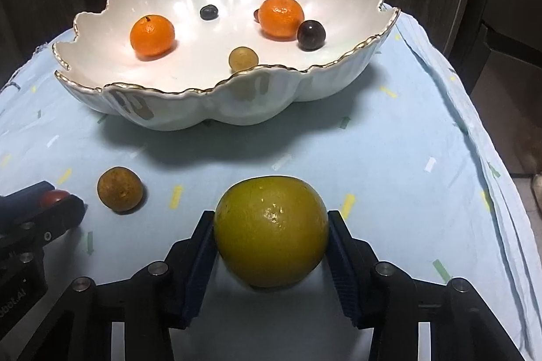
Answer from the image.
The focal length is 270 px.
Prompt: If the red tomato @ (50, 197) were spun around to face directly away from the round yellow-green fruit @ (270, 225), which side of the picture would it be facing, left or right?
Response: left

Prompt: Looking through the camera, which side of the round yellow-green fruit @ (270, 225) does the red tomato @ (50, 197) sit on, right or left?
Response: left

